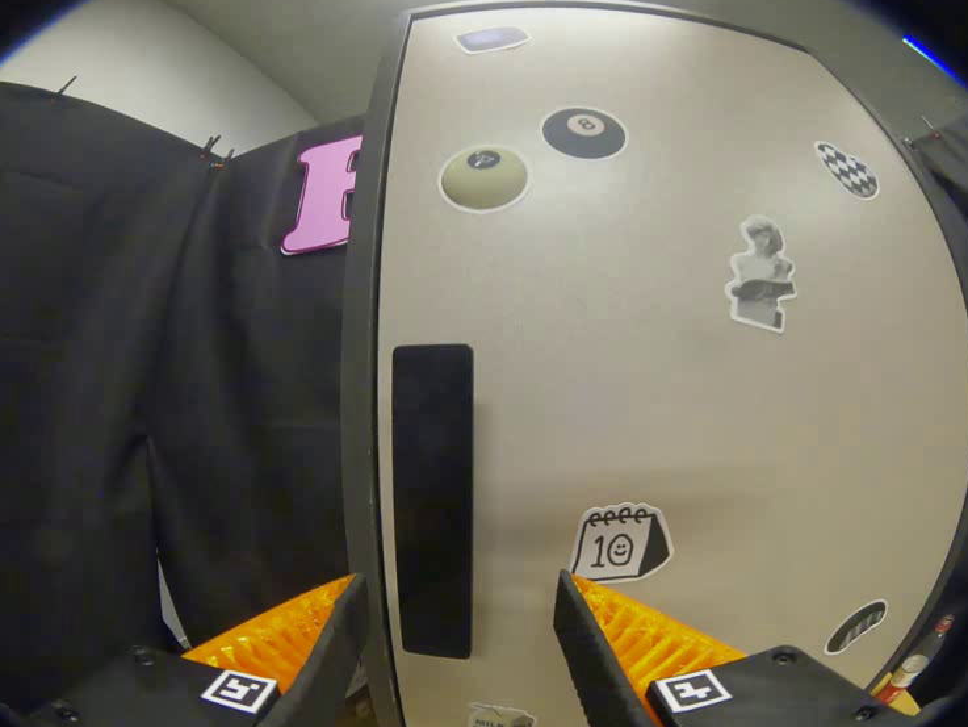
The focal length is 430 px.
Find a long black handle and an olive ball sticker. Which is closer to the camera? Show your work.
Long black handle: pixel (434, 498), depth ≈ 15.4 cm
Olive ball sticker: pixel (484, 176), depth ≈ 18.1 cm
Compare the depths: 15.4 < 18.1
Answer: long black handle
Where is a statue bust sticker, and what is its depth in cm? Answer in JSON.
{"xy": [762, 275], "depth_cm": 15.5}
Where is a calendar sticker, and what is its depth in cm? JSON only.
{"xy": [619, 543], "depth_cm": 17.3}
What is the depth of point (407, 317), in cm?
19.0
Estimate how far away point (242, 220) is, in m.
0.824
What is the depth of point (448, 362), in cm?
15.0
